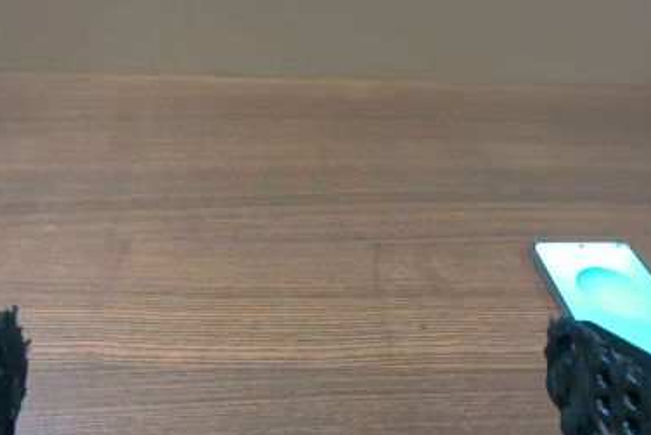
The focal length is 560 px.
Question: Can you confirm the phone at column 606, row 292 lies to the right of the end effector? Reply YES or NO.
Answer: YES

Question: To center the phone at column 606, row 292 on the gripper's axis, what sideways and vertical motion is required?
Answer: You'd move 194 millimeters right and 164 millimeters down.

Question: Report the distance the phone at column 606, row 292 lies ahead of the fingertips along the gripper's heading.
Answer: Still 206 millimeters.

